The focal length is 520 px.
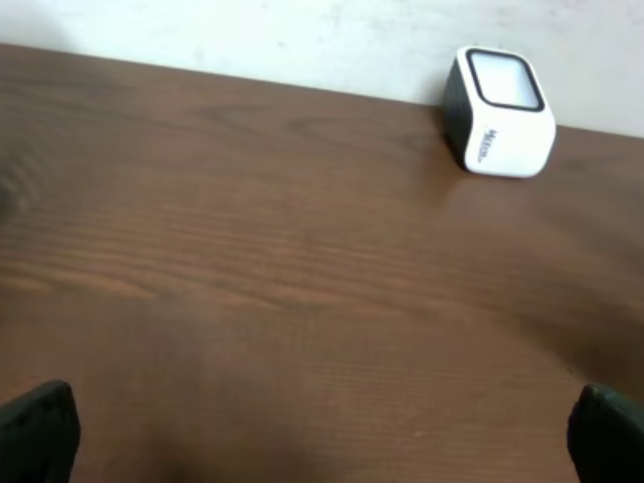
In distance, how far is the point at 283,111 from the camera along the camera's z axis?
0.534 m

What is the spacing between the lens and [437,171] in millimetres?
495

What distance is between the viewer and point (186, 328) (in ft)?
0.989

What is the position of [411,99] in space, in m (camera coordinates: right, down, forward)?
(0.107, -0.169, 0.617)

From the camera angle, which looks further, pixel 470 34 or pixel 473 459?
pixel 470 34

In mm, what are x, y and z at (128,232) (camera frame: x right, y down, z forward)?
(-132, -6, 353)

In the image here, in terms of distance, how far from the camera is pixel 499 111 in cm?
46.7

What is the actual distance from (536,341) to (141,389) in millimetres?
248

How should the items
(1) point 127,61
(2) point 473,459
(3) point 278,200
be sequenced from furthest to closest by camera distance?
(1) point 127,61
(3) point 278,200
(2) point 473,459

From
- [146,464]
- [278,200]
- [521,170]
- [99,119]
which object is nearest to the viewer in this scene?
[146,464]

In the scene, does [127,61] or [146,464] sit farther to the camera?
[127,61]

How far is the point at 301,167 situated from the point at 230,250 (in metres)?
0.130

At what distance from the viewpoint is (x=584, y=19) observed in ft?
1.869

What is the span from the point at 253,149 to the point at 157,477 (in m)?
0.297

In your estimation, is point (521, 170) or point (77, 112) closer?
point (77, 112)

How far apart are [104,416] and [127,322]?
0.060 metres

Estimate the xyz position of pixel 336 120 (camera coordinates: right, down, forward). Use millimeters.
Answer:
(15, -126, 540)

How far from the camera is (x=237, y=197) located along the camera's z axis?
406 mm

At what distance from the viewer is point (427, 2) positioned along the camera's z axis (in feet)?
1.797

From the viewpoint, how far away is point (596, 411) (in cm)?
8.7

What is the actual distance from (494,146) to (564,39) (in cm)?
20.9

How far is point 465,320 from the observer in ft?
1.147

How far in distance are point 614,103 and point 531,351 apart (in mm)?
445
